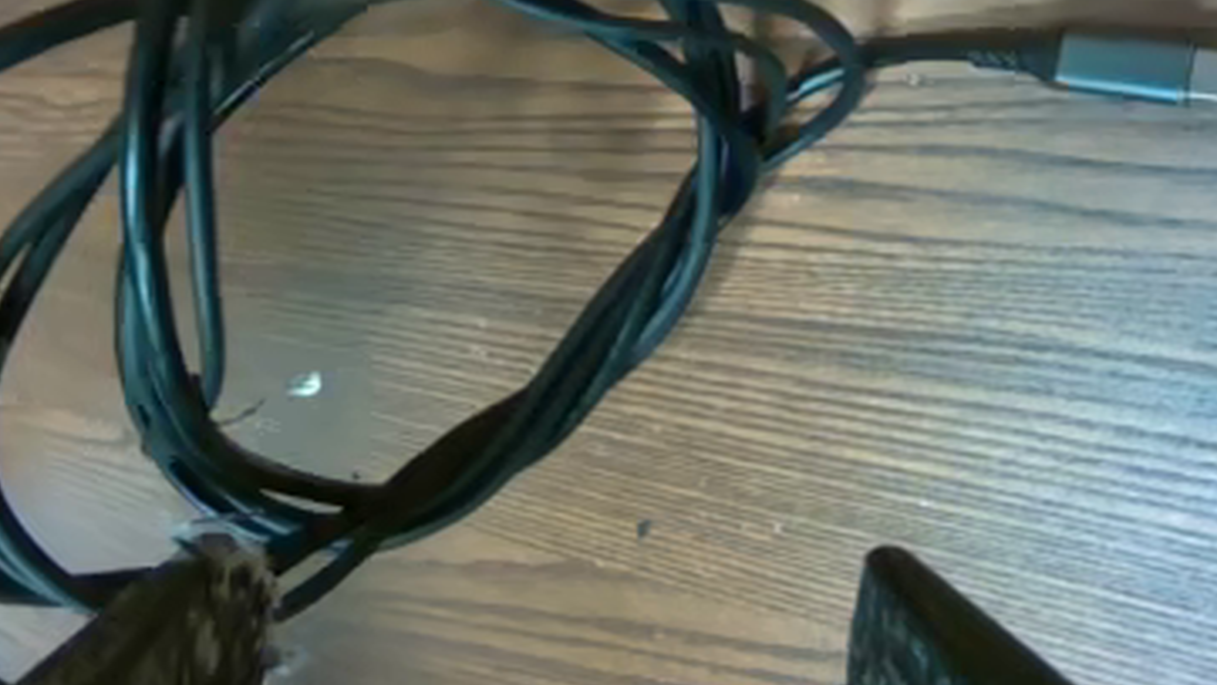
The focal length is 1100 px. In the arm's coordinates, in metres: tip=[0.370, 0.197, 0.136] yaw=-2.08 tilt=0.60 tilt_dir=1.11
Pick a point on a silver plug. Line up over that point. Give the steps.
Silver plug: at (1151, 69)
Spot straight below the gripper: (1016, 102)
Gap right in the image ~ 0.021 m
Gap up in the image ~ 0.011 m
Image right, in the arm's axes = (cos(yaw), sin(yaw)) = (cos(-2.08), sin(-2.08)) = (-0.487, -0.873)
Image up, in the arm's axes = (-sin(yaw), cos(yaw)) = (0.873, -0.487)
Move = gap right * image right + gap up * image up = 0.021 * (-0.487, -0.873) + 0.011 * (0.873, -0.487) = (-0.001, -0.024) m
New position = tip + move = (0.370, 0.197) + (-0.001, -0.024) = (0.369, 0.173) m
Distance to move = sqrt((-0.001)**2 + (-0.024)**2) = 0.024 m
Already lined up (within 0.02 m)? 0.024 >= 0.02, so no
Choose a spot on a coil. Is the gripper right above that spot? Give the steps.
Coil: at (665, 285)
Spot straight below the gripper: (1016, 102)
Gap right in the image ~ -0.059 m
Gap up in the image ~ -0.048 m
Image right, in the arm's axes = (cos(yaw), sin(yaw)) = (cos(-2.08), sin(-2.08)) = (-0.487, -0.873)
Image up, in the arm's axes = (-sin(yaw), cos(yaw)) = (0.873, -0.487)
Move = gap right * image right + gap up * image up = -0.059 * (-0.487, -0.873) + (-0.048) * (0.873, -0.487) = (-0.013, 0.075) m
New position = tip + move = (0.370, 0.197) + (-0.013, 0.075) = (0.357, 0.272) m
Distance to move = sqrt((-0.013)**2 + 0.075**2) = 0.076 m
Lined up (within 0.02 m)? 0.076 >= 0.02, so no
